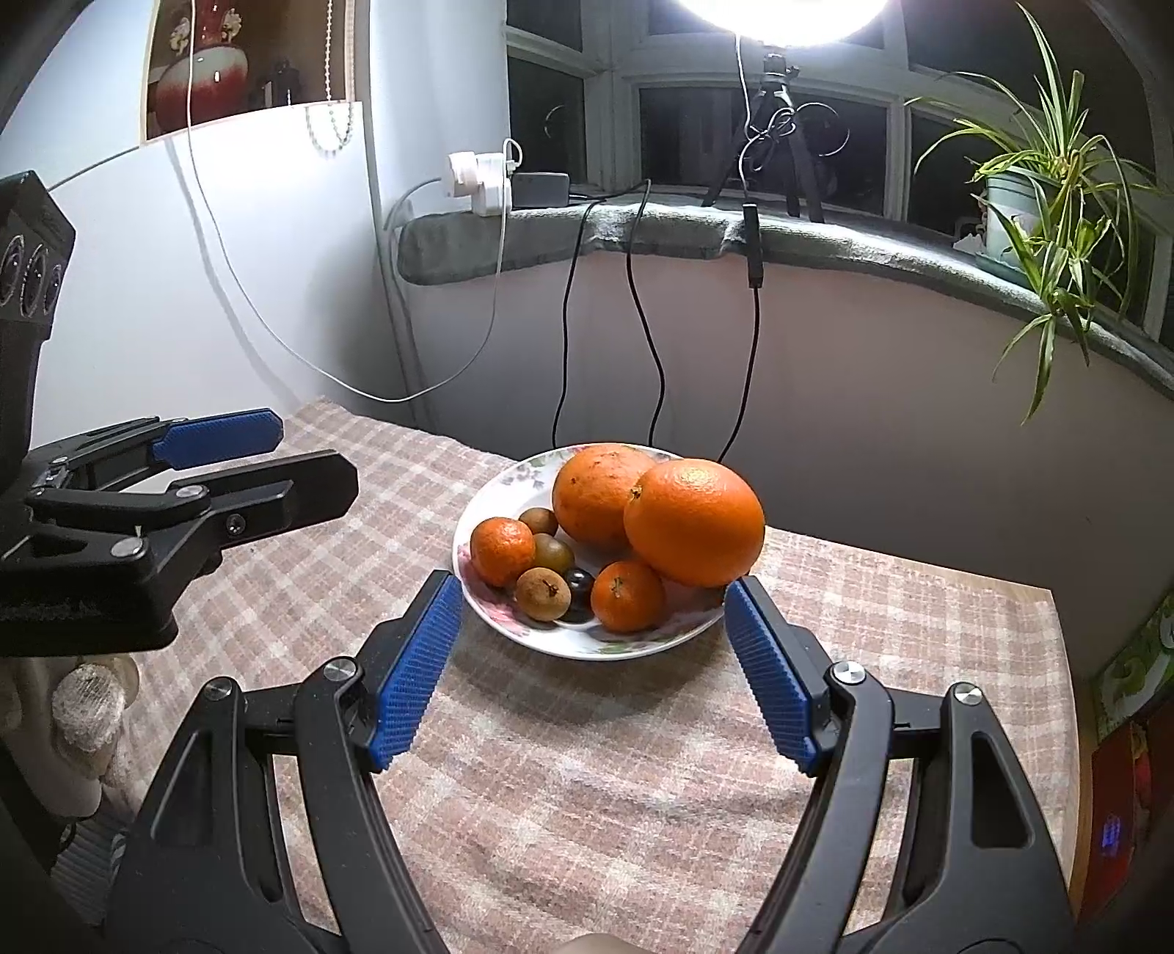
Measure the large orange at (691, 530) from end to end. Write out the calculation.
Real span ≈ 6.0 cm
Edge pixels: (662, 574), (731, 470)
Span in pixels = sqrt((731 - 662)^2 + (574 - 470)^2) = 125 px
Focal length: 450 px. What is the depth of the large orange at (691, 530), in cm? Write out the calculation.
Distance = focal length * real span / span in pixels = 450 * 6.0 / 125 = 21.6 cm
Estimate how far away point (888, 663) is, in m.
0.200
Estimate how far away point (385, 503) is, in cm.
34.0
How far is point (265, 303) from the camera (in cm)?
40.1
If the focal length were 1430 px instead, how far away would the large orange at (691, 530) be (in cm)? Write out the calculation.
Distance = focal length * real span / span in pixels = 1430 * 6.0 / 125 = 68.6 cm
